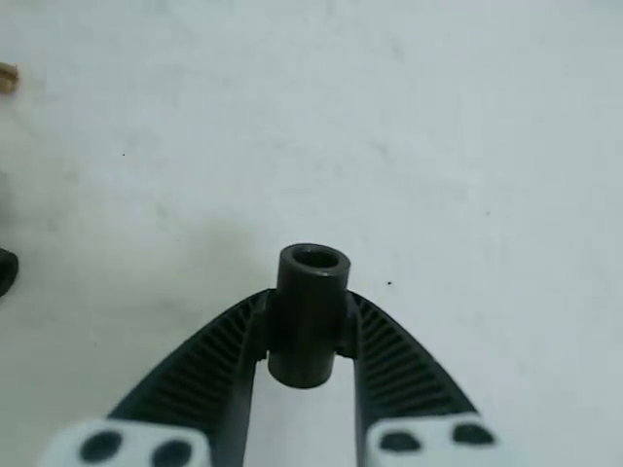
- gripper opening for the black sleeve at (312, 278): 21 millimetres.
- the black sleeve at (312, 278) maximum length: 41 millimetres.
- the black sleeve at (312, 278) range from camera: 113 millimetres.
